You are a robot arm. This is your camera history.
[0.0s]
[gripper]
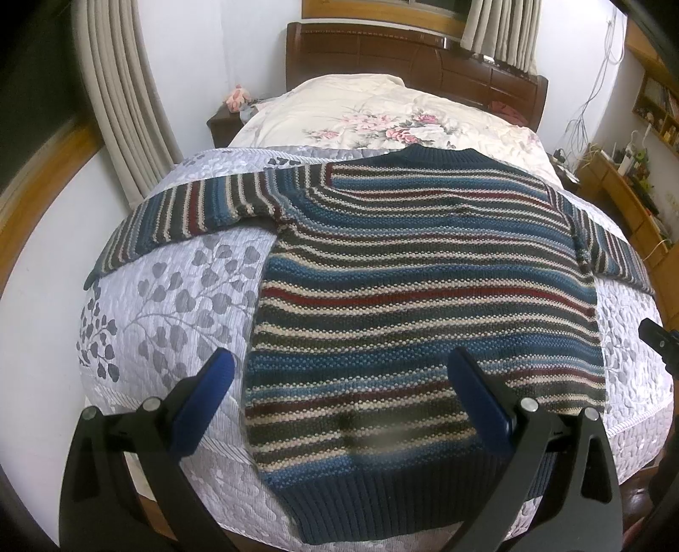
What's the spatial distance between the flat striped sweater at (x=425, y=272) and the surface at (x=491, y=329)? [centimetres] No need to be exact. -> 10
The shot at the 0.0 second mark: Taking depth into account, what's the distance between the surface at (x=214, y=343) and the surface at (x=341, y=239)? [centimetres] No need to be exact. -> 20
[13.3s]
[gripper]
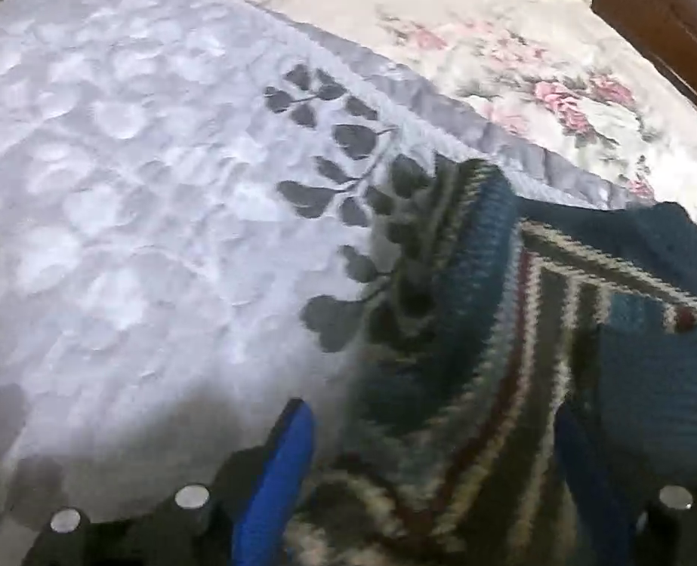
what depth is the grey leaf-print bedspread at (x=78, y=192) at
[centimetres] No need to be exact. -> 15
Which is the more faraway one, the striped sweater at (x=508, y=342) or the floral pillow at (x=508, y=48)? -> floral pillow
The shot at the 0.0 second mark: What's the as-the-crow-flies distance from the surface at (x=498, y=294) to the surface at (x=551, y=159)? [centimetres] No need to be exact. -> 224
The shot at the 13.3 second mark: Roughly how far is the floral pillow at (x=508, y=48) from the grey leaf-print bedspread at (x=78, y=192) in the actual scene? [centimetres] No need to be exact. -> 89
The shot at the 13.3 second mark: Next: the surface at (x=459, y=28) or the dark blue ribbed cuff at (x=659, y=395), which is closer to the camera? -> dark blue ribbed cuff at (x=659, y=395)
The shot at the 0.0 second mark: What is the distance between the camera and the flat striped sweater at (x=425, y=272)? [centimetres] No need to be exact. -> 29
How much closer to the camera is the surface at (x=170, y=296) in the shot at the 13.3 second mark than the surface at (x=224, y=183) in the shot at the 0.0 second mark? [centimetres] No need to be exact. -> 22
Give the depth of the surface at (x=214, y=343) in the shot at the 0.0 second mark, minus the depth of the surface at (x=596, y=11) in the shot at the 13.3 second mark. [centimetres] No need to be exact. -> -95
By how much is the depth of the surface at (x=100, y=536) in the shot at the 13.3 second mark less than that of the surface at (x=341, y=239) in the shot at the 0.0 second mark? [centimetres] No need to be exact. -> 27
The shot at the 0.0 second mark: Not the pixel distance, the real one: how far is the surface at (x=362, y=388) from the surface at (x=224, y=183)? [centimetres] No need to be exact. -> 37
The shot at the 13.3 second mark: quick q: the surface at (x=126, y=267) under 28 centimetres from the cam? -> Yes.
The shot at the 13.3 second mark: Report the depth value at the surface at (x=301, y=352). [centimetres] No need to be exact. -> 18
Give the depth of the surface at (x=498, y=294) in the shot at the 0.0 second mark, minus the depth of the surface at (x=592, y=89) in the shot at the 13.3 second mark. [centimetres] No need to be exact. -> -59
